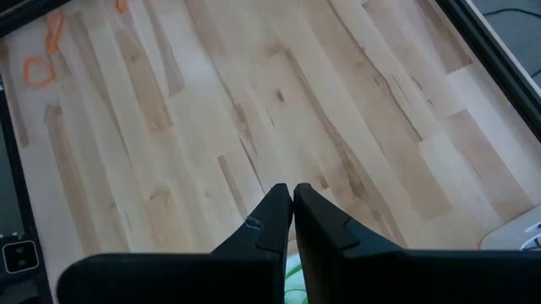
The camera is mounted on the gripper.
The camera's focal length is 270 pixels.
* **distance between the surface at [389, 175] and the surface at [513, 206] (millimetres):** 156
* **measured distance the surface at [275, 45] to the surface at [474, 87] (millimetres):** 296
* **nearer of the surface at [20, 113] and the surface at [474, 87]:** surface at [474, 87]
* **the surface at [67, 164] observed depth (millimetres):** 455
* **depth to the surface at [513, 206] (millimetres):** 349
